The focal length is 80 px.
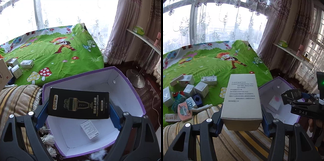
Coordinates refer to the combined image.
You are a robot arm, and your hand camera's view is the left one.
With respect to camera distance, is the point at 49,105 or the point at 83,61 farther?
the point at 83,61

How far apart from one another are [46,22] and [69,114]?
834 mm

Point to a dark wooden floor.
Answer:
(152, 94)

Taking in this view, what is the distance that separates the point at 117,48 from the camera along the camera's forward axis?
0.882 meters

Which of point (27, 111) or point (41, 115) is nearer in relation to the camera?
point (41, 115)

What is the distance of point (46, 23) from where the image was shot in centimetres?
55.1

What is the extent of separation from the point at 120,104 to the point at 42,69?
1.283ft

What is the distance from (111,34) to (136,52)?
747 mm

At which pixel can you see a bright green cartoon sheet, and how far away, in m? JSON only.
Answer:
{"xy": [55, 52], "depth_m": 0.374}

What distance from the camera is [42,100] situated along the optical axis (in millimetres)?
204

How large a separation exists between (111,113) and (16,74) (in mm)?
363

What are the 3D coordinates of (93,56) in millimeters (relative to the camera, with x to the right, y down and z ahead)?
(65, -114, 349)

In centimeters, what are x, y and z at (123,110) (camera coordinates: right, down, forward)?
(20.3, 14.0, 29.9)

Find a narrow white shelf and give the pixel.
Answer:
(143,37)

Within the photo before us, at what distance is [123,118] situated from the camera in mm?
66

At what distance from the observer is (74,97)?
9.6cm

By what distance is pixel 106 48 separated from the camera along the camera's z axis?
3.254 ft

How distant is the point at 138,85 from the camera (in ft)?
3.234

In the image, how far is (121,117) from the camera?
66 mm

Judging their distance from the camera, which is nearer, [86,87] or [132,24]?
[86,87]
